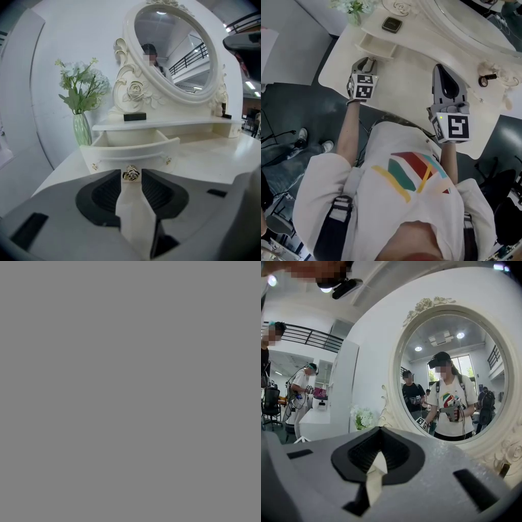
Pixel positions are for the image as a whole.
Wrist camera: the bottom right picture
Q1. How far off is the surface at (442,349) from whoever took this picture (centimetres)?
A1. 27.9 cm

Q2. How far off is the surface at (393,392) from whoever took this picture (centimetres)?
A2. 37.2 cm

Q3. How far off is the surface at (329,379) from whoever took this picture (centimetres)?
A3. 263.8 cm

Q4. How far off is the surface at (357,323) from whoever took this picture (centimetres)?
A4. 163.0 cm

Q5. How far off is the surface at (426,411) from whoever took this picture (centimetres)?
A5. 29.9 cm

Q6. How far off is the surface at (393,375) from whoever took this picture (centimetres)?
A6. 39.2 cm

